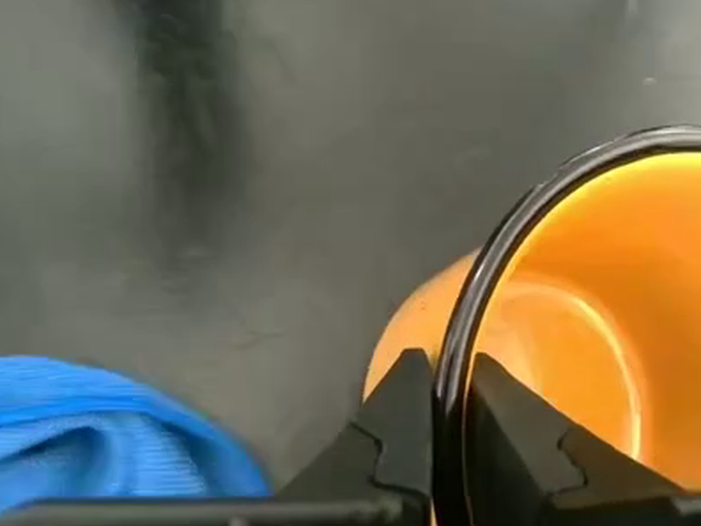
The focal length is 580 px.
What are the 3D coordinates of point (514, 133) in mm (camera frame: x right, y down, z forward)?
(66, -52, 226)

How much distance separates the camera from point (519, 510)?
0.210ft

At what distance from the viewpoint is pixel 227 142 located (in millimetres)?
218

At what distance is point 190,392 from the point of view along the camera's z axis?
0.186 metres

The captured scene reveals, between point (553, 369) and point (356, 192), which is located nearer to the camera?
point (553, 369)

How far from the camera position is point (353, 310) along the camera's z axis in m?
0.198

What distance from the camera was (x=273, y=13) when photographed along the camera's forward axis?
0.789 ft

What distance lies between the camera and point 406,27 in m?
0.242

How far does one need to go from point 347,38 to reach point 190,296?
0.405 ft

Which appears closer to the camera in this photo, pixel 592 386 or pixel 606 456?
pixel 606 456

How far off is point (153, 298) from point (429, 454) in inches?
5.92

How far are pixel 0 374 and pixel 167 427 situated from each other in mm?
44

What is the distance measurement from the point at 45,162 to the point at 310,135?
9.5cm

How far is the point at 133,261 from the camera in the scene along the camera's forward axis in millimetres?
200

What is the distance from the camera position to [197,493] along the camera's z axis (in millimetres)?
158

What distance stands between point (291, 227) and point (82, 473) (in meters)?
0.100

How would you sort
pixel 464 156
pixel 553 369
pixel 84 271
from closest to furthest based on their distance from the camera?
pixel 553 369
pixel 84 271
pixel 464 156

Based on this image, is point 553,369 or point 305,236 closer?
point 553,369

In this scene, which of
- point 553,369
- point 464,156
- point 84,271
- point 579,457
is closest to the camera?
point 579,457

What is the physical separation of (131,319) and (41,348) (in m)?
0.028

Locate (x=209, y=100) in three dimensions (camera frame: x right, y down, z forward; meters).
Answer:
(-0.053, -0.062, 0.225)

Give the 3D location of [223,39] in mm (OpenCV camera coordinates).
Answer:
(-50, -89, 235)

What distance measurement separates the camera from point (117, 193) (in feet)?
0.685
